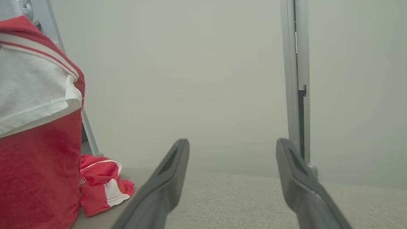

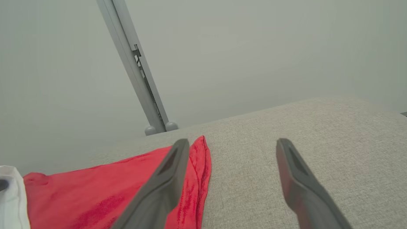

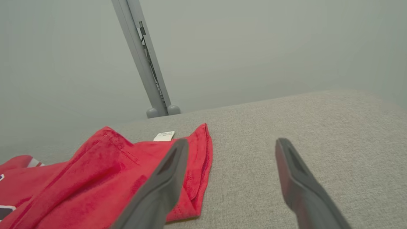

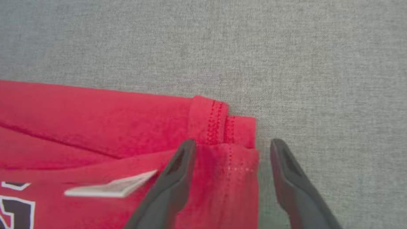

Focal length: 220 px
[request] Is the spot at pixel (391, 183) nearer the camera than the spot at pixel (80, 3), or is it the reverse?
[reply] spot at pixel (391, 183)
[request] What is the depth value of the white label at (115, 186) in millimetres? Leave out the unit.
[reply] 119
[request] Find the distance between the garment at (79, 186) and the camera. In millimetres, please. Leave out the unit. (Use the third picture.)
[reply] 230
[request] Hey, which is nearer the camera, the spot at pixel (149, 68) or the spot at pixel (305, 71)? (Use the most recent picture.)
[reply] spot at pixel (305, 71)
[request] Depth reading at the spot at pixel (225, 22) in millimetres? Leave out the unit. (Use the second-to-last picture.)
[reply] 610
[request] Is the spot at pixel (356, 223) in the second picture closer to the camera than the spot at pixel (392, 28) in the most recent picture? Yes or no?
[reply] no
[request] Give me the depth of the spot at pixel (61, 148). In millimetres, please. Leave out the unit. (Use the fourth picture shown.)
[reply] 135
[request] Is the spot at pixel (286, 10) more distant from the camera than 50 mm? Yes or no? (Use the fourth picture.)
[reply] yes
